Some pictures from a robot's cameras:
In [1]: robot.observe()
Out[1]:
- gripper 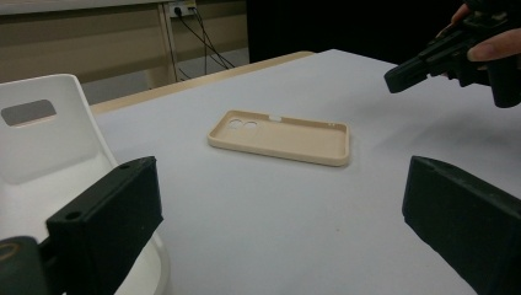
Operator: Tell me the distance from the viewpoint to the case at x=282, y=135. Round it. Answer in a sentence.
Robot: Its depth is about 35 centimetres.
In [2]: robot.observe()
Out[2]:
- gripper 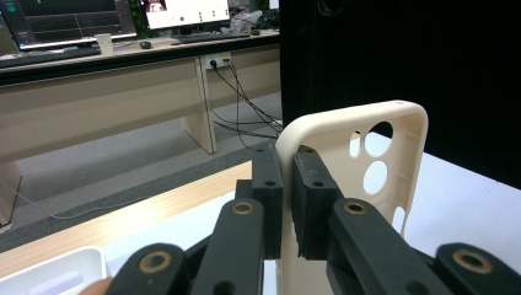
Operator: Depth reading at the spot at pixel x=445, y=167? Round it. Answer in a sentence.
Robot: It's roughly 49 centimetres from the lens.
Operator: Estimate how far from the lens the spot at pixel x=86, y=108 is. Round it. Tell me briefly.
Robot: Looks like 139 centimetres.
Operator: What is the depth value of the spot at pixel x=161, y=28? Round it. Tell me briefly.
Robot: Roughly 169 centimetres.
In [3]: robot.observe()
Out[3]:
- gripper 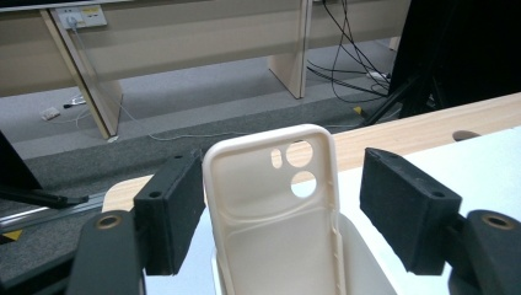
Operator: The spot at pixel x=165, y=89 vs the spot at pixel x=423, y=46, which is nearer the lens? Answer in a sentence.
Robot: The spot at pixel x=423, y=46 is closer.
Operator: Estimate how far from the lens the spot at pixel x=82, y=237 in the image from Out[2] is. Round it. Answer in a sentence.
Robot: It's about 41 centimetres away.
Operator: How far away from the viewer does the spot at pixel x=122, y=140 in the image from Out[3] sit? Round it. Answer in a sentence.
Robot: It's 151 centimetres away.
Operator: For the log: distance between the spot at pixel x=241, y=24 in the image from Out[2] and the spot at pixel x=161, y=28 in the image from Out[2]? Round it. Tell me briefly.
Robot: About 53 centimetres, straight-line.
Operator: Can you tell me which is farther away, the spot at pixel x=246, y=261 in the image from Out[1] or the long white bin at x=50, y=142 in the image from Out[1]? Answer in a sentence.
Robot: The long white bin at x=50, y=142 in the image from Out[1] is further.
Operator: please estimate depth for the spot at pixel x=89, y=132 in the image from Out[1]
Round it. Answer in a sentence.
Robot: I'd say 29 centimetres.
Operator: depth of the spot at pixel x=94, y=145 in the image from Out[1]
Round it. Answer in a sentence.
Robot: I'd say 30 centimetres.
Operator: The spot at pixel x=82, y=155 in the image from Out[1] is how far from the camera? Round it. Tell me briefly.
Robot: Somewhere near 30 centimetres.
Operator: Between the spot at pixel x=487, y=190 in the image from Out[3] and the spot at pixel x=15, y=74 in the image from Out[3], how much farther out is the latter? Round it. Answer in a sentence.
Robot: The gap is 87 centimetres.
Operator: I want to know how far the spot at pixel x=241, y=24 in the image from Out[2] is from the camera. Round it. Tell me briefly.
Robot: About 185 centimetres from the camera.
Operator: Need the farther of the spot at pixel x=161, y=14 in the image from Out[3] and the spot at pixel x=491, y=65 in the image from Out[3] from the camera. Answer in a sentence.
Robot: The more distant is the spot at pixel x=161, y=14 in the image from Out[3].
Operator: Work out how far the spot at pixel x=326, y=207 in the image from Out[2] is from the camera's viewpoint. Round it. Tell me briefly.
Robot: Approximately 8 centimetres.
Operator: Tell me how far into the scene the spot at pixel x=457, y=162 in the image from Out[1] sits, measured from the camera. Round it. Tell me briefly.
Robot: Maybe 30 centimetres.
